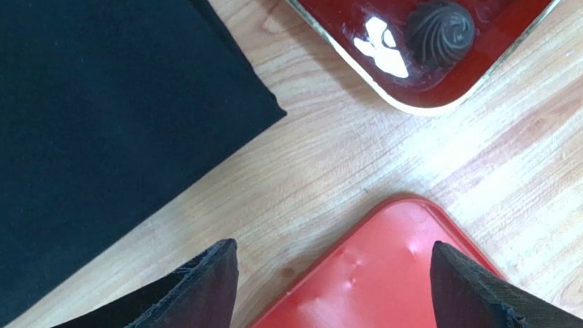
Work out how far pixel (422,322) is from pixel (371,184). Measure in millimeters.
around 79 mm
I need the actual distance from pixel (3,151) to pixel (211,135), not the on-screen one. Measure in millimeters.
around 79 mm
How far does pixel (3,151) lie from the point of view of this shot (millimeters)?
around 190 mm
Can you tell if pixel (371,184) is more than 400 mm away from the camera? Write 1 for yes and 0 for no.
0
